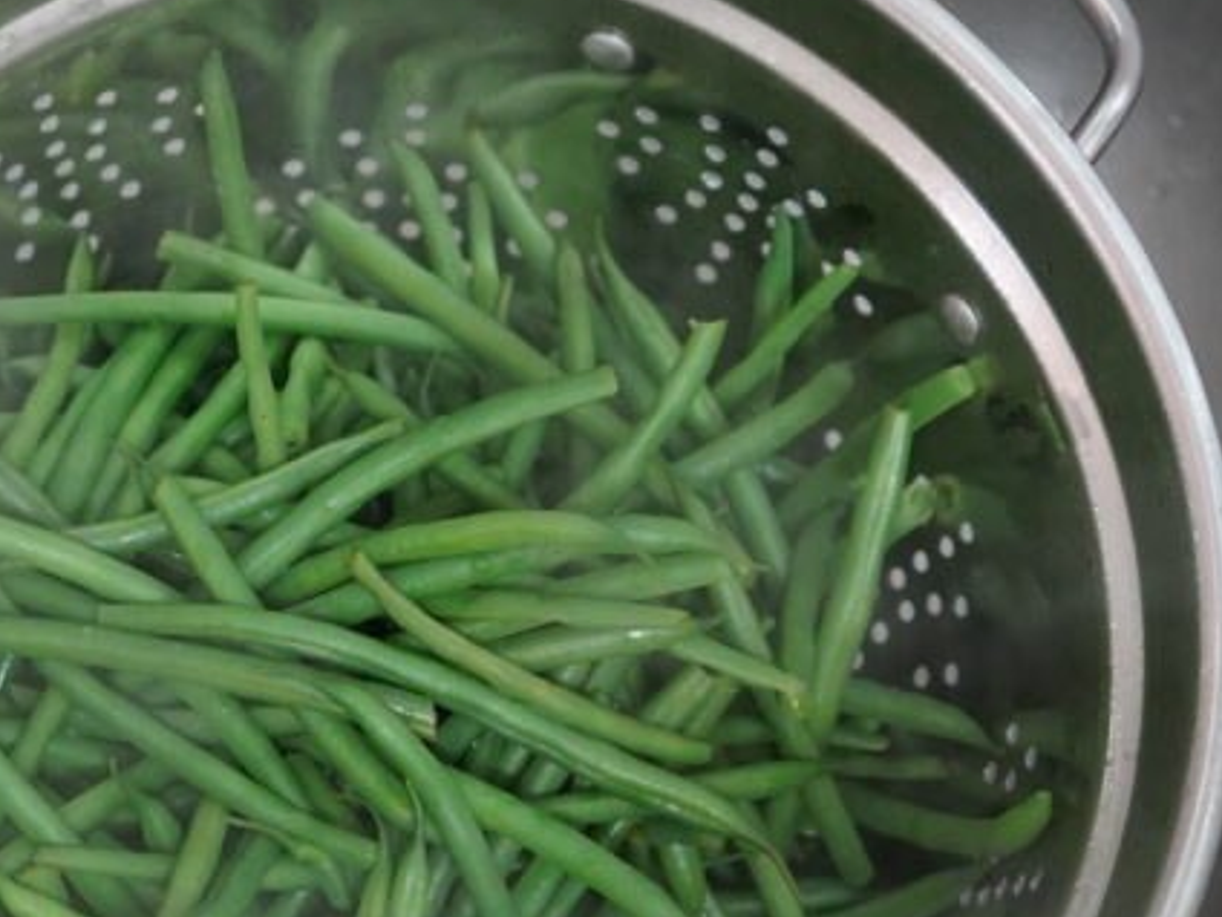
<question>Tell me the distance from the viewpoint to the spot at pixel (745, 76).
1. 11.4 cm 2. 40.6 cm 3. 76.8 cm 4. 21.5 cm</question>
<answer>2</answer>
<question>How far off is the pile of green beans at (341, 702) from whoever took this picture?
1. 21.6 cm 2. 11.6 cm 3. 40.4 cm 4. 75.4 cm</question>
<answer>3</answer>
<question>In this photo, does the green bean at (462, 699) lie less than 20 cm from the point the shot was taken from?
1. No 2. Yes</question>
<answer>1</answer>
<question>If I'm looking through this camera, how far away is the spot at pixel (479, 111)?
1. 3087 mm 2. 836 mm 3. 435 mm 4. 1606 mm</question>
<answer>3</answer>
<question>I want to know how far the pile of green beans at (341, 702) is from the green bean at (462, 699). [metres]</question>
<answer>0.020 m</answer>
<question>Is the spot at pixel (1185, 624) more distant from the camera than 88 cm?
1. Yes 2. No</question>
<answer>2</answer>
